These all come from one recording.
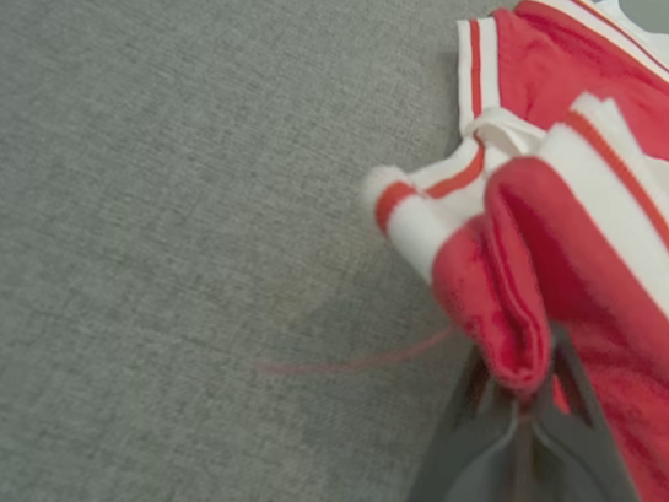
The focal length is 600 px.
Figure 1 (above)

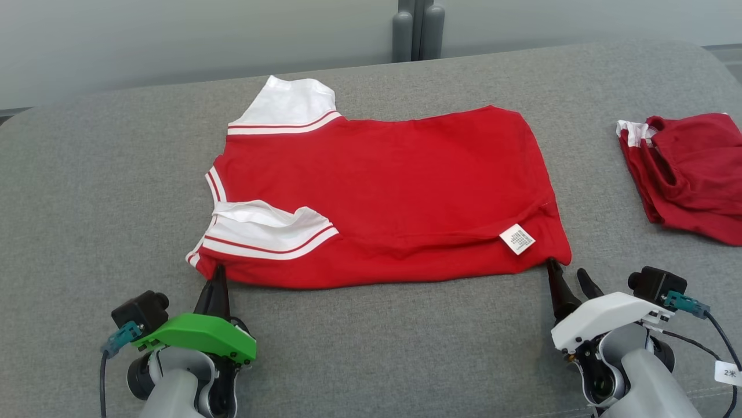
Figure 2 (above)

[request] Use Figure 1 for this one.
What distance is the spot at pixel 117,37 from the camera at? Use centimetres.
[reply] 17.3 centimetres
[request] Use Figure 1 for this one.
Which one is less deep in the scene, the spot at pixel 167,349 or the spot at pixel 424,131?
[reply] The spot at pixel 167,349
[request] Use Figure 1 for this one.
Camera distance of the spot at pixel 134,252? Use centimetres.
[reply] 13.5 centimetres
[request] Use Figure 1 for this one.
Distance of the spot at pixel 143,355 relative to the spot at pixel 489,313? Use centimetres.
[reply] 6.9 centimetres
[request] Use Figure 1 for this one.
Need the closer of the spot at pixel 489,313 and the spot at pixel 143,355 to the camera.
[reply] The spot at pixel 489,313
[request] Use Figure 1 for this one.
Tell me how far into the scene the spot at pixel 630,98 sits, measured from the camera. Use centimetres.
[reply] 22.8 centimetres
